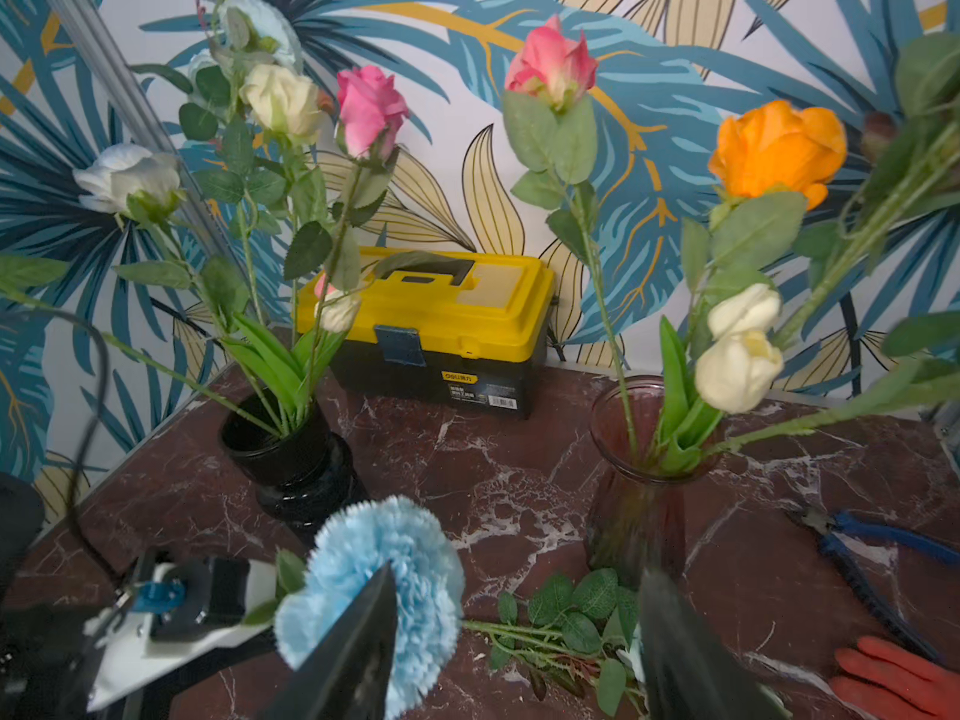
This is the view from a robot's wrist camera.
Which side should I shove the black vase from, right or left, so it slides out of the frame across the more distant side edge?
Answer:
left
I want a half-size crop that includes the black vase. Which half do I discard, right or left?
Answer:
right
